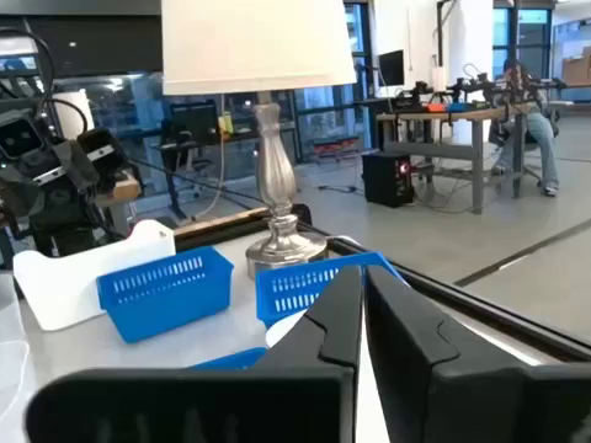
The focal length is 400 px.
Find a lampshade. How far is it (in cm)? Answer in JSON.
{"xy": [244, 44], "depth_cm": 43.8}
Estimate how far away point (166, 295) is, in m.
0.46
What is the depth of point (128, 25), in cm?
360.8
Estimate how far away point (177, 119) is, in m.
3.92
